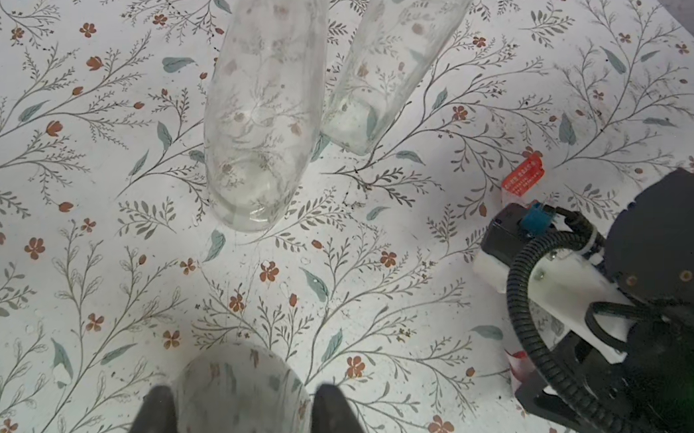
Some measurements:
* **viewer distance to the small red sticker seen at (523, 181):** 46 centimetres
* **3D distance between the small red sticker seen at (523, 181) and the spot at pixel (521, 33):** 16 centimetres
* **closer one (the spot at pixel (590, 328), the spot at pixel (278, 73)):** the spot at pixel (278, 73)
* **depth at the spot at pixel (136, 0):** 41 centimetres
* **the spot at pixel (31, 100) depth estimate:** 36 centimetres
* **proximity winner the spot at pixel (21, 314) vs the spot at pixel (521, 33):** the spot at pixel (21, 314)
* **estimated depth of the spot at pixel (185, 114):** 39 centimetres
